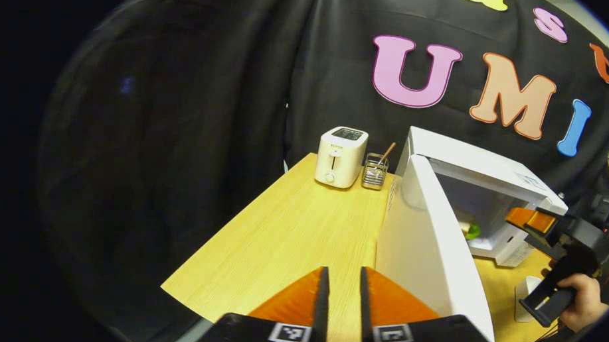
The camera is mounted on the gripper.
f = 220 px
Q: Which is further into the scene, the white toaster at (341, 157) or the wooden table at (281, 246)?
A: I'd go with the white toaster.
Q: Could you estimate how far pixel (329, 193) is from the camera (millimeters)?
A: Pixel (329, 193) sits about 614 mm away.
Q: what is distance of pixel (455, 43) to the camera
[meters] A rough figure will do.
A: Its depth is about 0.48 m.
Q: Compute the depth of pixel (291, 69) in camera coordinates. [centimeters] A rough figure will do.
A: I'd say 77 cm.
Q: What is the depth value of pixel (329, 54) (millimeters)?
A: 733 mm or so.
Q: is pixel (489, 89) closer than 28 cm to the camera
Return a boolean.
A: False
